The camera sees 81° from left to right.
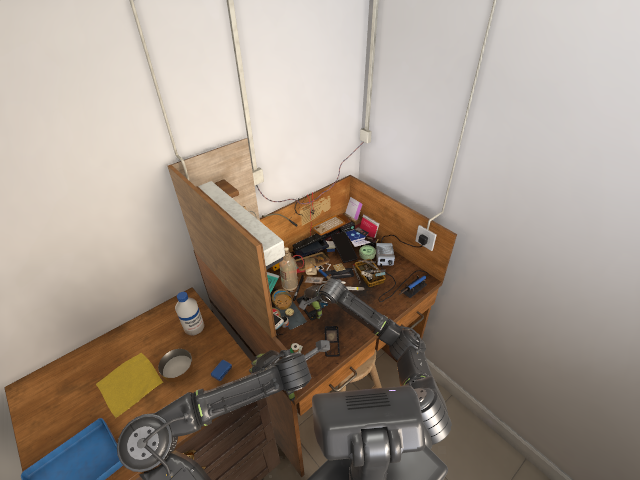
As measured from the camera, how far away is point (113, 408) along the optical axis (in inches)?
42.43

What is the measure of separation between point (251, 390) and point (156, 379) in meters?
0.573

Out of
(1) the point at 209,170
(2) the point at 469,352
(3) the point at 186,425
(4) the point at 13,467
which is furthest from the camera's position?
(2) the point at 469,352

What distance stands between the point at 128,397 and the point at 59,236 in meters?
0.506

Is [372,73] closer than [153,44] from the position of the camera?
No

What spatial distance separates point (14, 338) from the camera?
108.4cm

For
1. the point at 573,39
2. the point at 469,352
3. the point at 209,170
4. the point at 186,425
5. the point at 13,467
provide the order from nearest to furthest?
the point at 186,425 → the point at 573,39 → the point at 209,170 → the point at 13,467 → the point at 469,352

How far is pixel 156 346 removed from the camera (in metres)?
1.235

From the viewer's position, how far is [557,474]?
161.0 centimetres

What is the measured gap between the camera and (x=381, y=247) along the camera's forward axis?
1.635 meters

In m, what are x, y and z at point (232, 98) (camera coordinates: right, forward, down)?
(-0.273, 1.159, -0.441)

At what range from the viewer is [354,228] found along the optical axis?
1.753 m

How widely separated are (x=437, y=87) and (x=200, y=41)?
0.765 metres

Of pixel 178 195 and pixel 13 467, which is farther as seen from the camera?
pixel 13 467

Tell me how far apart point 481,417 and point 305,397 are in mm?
1122

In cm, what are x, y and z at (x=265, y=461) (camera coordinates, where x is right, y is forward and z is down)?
(-21.7, 148.3, 88.3)

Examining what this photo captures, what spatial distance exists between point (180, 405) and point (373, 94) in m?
1.285

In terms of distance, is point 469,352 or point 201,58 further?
point 469,352

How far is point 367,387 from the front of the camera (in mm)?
1995

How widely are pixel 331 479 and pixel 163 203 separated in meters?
0.908

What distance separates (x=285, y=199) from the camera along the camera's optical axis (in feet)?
5.037

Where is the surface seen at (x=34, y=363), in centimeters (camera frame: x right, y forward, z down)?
(-89.4, 116.4, 38.7)

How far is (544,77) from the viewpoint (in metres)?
1.003
